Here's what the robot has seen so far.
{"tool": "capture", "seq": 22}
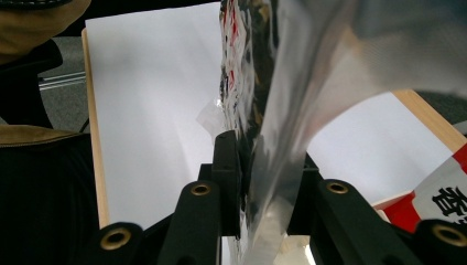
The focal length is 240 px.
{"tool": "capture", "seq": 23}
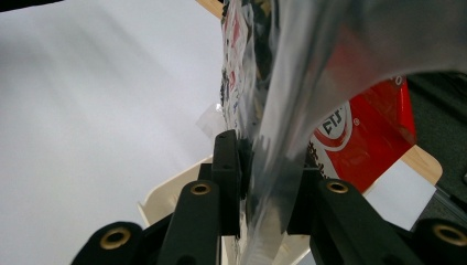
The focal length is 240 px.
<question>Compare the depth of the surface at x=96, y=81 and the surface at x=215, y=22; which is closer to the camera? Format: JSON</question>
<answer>{"result": "surface at x=96, y=81"}</answer>
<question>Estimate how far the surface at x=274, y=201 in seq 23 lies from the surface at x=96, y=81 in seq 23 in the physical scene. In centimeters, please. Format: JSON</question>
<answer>{"result_cm": 43.7}</answer>
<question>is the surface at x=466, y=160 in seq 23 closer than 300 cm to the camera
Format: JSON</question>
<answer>{"result": true}</answer>
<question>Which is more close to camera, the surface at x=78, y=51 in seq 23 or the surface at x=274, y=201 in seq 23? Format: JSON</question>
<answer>{"result": "surface at x=274, y=201 in seq 23"}</answer>
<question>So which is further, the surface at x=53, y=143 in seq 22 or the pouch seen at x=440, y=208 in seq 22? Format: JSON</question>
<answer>{"result": "surface at x=53, y=143 in seq 22"}</answer>
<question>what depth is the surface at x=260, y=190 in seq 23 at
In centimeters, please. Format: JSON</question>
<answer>{"result_cm": 7.3}</answer>
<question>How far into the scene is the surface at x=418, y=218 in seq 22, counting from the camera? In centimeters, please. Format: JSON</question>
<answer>{"result_cm": 24.9}</answer>
